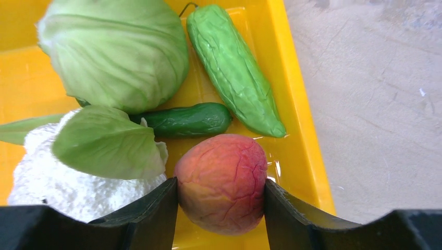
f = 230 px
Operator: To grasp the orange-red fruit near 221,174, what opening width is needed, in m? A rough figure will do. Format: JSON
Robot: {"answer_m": 0.05}
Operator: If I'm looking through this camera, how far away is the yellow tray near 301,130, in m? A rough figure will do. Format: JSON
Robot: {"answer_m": 0.15}
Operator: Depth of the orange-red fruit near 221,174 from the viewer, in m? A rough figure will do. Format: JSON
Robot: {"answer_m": 0.11}
